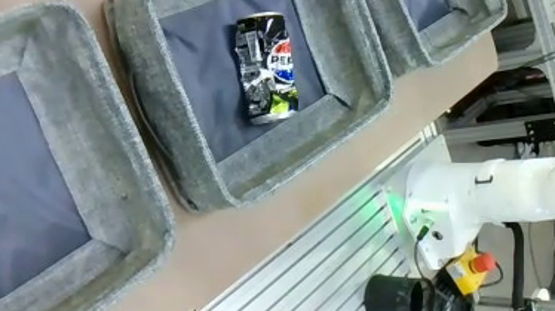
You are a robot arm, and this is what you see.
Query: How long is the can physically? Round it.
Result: 0.11 m
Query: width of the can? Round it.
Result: 0.06 m
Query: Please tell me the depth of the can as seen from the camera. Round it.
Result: 0.55 m
